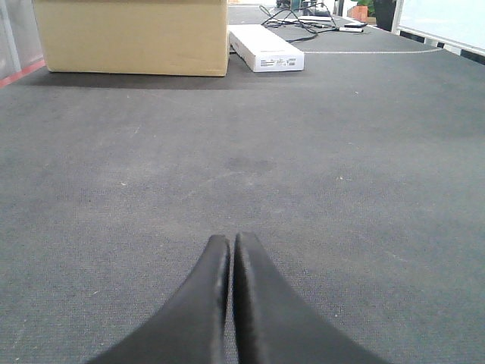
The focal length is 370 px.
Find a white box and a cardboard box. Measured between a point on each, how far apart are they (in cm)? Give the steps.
White box: pixel (267, 52), depth ≈ 101.9 cm
Cardboard box: pixel (154, 37), depth ≈ 91.4 cm
Difference across the image ≈ 28.4 cm
Depth difference = 101.9 − 91.4 = 10.5 cm
Total distance = √(difference across the image² + depth difference²) = √(28.4² + 10.5²) = 30.3 cm
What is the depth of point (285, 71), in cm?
101.7
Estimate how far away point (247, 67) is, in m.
1.069
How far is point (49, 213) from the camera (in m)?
0.415
